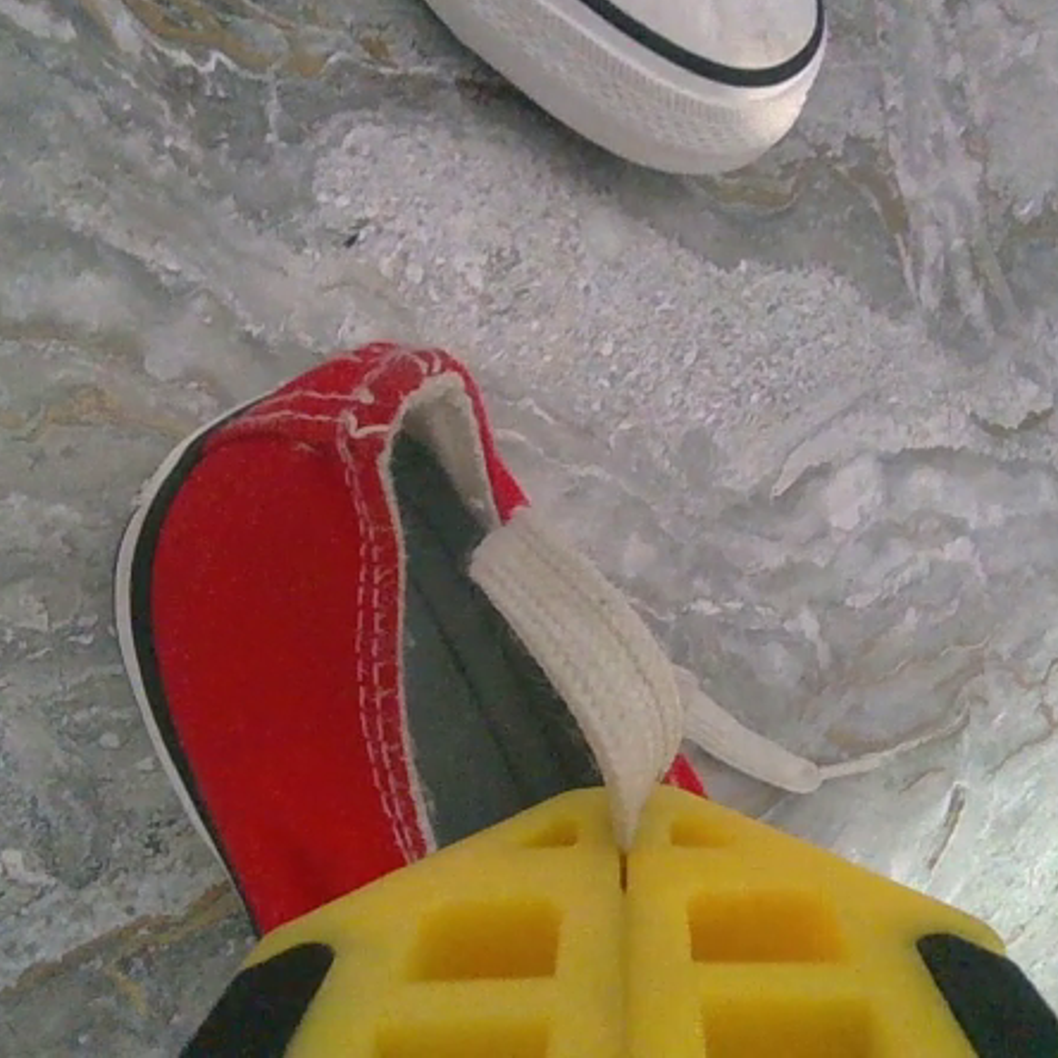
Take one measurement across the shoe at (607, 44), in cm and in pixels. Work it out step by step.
Real size ≈ 7.4 cm
Edge pixels: (465, 44), (823, 44)
Apparent size = 823 − 465 = 358 px
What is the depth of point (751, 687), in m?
0.22
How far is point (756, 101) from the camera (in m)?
0.19
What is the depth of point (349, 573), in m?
0.12
